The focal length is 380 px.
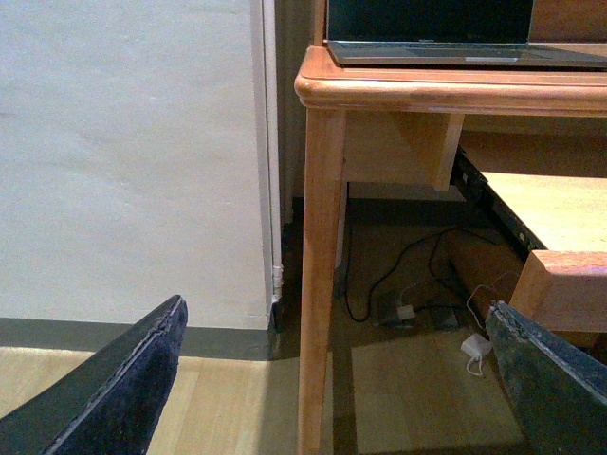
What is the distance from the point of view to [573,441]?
0.074 metres

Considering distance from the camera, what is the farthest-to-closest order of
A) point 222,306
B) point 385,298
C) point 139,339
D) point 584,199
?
point 385,298 > point 222,306 > point 584,199 > point 139,339

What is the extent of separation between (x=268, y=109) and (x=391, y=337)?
694 mm

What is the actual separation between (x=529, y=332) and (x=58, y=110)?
2.573ft

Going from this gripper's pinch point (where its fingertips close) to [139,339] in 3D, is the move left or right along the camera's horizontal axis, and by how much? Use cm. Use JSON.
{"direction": "left", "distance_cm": 4.3}

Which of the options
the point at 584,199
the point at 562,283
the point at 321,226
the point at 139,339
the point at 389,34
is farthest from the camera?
the point at 389,34

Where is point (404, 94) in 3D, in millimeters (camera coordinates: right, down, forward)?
(87, -119, 322)

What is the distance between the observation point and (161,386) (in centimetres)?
8.6

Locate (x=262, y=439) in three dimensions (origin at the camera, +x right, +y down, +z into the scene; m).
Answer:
(-0.087, 0.442, 0.805)

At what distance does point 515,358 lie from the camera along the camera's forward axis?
89 millimetres

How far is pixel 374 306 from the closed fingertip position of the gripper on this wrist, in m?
1.094

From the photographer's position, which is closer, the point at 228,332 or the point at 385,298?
the point at 228,332

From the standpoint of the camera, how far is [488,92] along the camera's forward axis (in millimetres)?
321

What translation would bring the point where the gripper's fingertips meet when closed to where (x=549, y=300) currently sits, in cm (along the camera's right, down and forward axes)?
(13.3, 1.8, 11.5)

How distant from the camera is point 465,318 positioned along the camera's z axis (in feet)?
3.658

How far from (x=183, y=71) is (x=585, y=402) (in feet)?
2.224

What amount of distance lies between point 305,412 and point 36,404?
1.982 ft

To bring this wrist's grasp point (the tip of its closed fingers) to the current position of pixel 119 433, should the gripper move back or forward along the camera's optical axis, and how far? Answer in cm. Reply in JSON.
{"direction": "back", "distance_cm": 3.0}

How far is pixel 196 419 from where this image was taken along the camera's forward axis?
33.08 inches

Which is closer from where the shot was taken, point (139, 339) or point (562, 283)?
point (139, 339)

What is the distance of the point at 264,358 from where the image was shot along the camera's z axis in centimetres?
98.3

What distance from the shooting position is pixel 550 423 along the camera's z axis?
79 mm

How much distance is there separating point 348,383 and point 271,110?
0.656 metres

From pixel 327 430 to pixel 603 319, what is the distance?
716 mm

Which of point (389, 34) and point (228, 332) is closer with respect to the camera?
point (389, 34)

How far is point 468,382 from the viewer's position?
3.036ft

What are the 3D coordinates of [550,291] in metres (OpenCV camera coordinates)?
(0.140, 0.033, 0.213)
